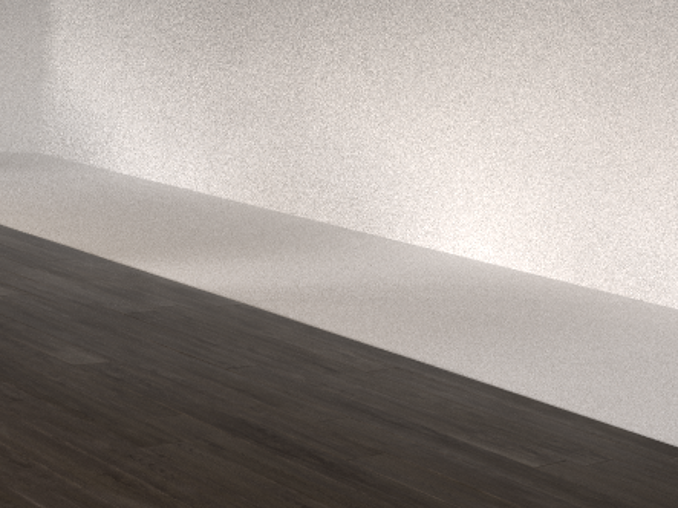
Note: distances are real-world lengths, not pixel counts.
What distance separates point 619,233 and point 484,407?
197cm

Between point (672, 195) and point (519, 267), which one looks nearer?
point (672, 195)

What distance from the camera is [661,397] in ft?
11.6

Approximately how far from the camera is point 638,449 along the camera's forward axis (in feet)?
9.94

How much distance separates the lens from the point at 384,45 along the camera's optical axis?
5966 mm

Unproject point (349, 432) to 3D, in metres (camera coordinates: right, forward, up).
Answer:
(0.02, 2.97, -0.39)

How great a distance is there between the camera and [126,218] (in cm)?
590

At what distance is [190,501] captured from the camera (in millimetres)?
2458

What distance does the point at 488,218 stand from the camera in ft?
18.2

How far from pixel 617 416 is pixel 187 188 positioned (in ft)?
13.6

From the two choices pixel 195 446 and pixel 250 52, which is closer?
pixel 195 446

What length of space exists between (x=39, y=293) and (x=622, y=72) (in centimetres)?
228

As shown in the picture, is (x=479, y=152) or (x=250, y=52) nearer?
(x=479, y=152)

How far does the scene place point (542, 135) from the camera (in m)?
5.31

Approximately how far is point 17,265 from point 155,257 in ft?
1.85

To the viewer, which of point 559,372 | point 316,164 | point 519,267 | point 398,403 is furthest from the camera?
point 316,164

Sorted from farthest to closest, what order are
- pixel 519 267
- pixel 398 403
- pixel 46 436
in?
pixel 519 267, pixel 398 403, pixel 46 436

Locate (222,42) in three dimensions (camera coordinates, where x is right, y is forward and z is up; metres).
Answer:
(-0.58, 6.84, 1.06)

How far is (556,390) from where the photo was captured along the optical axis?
11.5ft

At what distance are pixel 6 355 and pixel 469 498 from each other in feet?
4.40

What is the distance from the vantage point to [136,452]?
2711mm

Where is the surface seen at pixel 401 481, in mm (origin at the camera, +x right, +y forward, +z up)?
(124, 2665, -449)

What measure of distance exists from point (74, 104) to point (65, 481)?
5626mm
